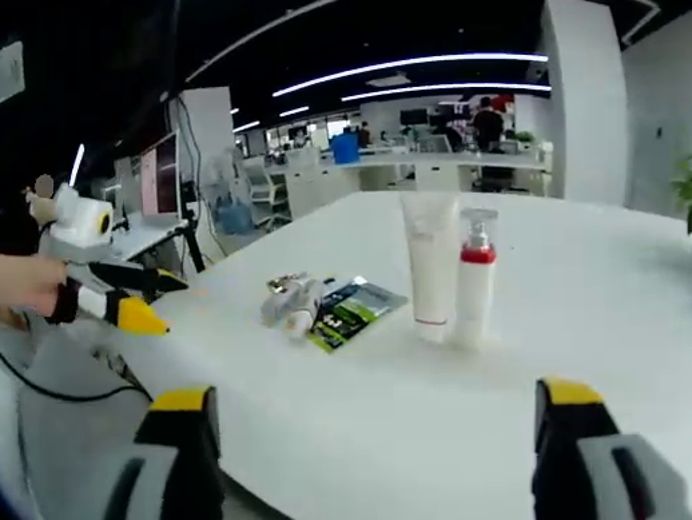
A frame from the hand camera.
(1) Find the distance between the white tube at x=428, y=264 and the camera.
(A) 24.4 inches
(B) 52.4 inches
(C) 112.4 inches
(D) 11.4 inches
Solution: (D) 11.4 inches
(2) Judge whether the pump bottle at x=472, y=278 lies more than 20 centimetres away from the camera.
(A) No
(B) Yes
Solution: (B) Yes
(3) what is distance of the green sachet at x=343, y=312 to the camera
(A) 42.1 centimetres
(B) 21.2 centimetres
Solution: (A) 42.1 centimetres
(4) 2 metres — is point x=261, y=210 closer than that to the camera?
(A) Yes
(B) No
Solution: (B) No
